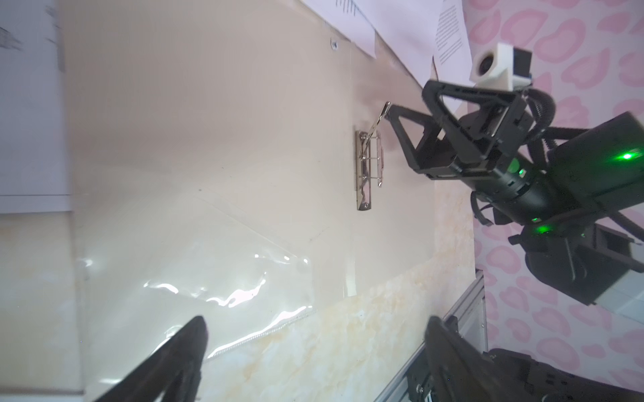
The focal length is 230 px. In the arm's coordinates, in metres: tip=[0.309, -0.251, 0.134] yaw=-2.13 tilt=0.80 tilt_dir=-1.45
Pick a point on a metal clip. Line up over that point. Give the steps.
Metal clip: pixel (363, 136)
Going straight down, the gripper lands at: (218, 263)
Gap right in the picture ≈ 0.189 m
Gap up in the picture ≈ 0.135 m
Picture right, in the arm's axes = (cos(yaw), sin(yaw)) = (cos(-2.13), sin(-2.13)) = (-0.531, -0.848)
Picture up, in the arm's axes = (-sin(yaw), cos(yaw)) = (0.848, -0.531)
Move = gap right × picture right + gap up × picture up = 0.189 × (-0.531, -0.848) + 0.135 × (0.848, -0.531) = (0.014, -0.232) m
Target = tip + move = (0.309, -0.251) + (0.014, -0.232) = (0.323, -0.483) m
Length of the move = √(0.014² + (-0.232)²) = 0.232 m
Lined up already (within 0.02 m)? 0.232 ≥ 0.02, so no
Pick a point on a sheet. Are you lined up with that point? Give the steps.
Sheet: pixel (340, 13)
Going straight down, the gripper lands at: (218, 263)
Gap right in the picture ≈ 0.147 m
Gap up in the picture ≈ 0.274 m
Picture right, in the arm's axes = (cos(yaw), sin(yaw)) = (cos(-2.13), sin(-2.13)) = (-0.531, -0.848)
Picture up, in the arm's axes = (-sin(yaw), cos(yaw)) = (0.848, -0.531)
Move = gap right × picture right + gap up × picture up = 0.147 × (-0.531, -0.848) + 0.274 × (0.848, -0.531) = (0.154, -0.270) m
Target = tip + move = (0.309, -0.251) + (0.154, -0.270) = (0.463, -0.521) m
Length of the move = √(0.154² + (-0.270)²) = 0.311 m
Lined up (within 0.02 m)? 0.311 ≥ 0.02, so no
